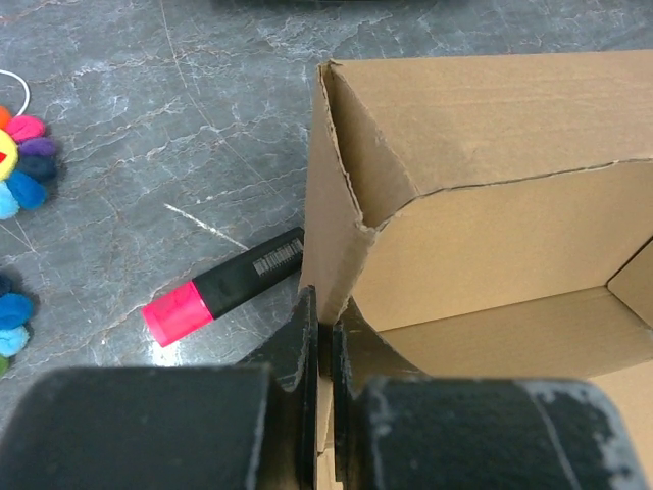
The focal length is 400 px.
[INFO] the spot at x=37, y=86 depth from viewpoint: 0.24 metres.
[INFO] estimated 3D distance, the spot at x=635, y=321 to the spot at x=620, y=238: 0.06 metres.
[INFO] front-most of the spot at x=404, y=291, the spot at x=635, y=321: The spot at x=404, y=291.
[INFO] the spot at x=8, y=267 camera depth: 0.22 metres.
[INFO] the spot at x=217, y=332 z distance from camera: 0.24 metres.
